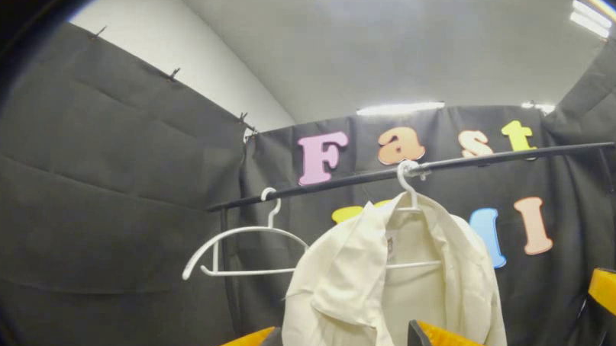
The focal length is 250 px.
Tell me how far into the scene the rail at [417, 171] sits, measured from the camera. 41.4 centimeters
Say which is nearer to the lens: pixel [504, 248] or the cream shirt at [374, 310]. The cream shirt at [374, 310]
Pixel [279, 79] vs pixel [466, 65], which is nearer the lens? Pixel [466, 65]
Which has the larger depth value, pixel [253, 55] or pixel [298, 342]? Pixel [253, 55]
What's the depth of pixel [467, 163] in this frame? 38.6 centimeters
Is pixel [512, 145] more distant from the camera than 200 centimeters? Nope
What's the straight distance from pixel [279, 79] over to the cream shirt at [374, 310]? 295.6 centimeters
